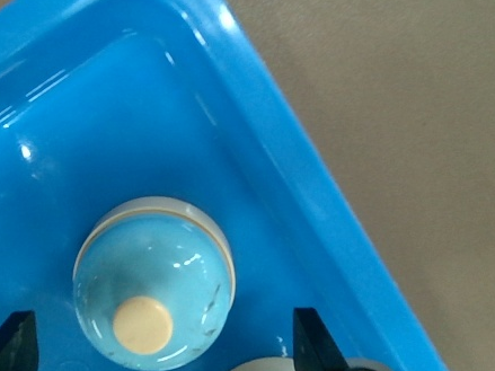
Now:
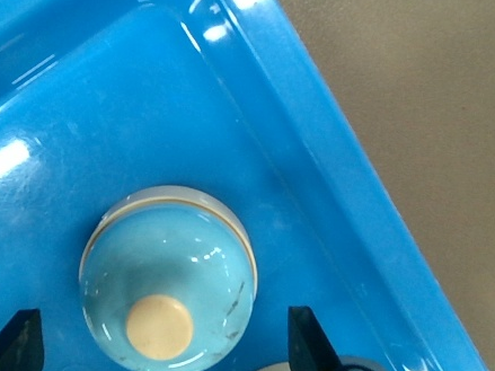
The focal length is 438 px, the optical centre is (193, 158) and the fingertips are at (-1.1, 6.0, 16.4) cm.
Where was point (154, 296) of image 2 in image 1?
[138, 297]
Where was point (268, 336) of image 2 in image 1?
[252, 333]
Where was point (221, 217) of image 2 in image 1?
[201, 225]
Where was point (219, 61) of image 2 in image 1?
[198, 84]
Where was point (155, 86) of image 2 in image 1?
[141, 106]
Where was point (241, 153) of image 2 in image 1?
[220, 167]
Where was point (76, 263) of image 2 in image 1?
[71, 266]
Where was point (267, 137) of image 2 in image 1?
[243, 152]
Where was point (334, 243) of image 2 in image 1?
[304, 247]
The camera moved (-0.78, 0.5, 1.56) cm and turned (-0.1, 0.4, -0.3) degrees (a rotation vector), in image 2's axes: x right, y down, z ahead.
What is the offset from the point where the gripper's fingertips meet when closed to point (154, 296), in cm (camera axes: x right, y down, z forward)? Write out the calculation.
In image 1: (138, 297)
Lens distortion: small
Corrected for the turn = (138, 297) rotated by (0.1, -0.4, 0.3) degrees = (134, 296)
Disparity in x = 134 - 154 = -20 px
Pixels from centre = 134 - 193 = -59 px
Depth = (focal length * move right - pixels from centre * move ahead) / disparity = (438 * (-0.78) - (-59) * 1.56) / (-20) = (-341.64 - (-92.04)) / (-20) = -249.6 / (-20) = 12.5 cm
Right of the camera = (x - centre x) * depth / focal length = (154 - 193) * 12.5 / 438 = -1.1 cm
Down from the camera = (y - centre y) * depth / focal length = (296 - 158) * 12.5 / 438 = 3.9 cm
From the fingertips = (right, down, depth) - fingertips = (-1.1, 3.9, 12.5) - (-1.1, 6.0, 16.4) = (0.0, -2.1, -3.9) cm
Between the fingers? no
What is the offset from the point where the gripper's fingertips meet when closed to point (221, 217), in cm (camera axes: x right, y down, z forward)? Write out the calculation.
In image 1: (201, 225)
Lens distortion: small
Corrected for the turn = (201, 225) rotated by (0.1, -0.4, 0.3) degrees = (198, 224)
Disparity in x = 198 - 221 = -23 px
Pixels from centre = 198 - 193 = 5 px
Depth = (focal length * move right - pixels from centre * move ahead) / disparity = (438 * (-0.78) - 5 * 1.56) / (-23) = (-341.64 - 7.8) / (-23) = -349.44 / (-23) = 15.2 cm
Right of the camera = (x - centre x) * depth / focal length = (221 - 193) * 15.2 / 438 = 1.0 cm
Down from the camera = (y - centre y) * depth / focal length = (217 - 158) * 15.2 / 438 = 2.0 cm
From the fingertips = (right, down, depth) - fingertips = (1.0, 2.0, 15.2) - (-1.1, 6.0, 16.4) = (2.1, -4.0, -1.2) cm
Between the fingers? no
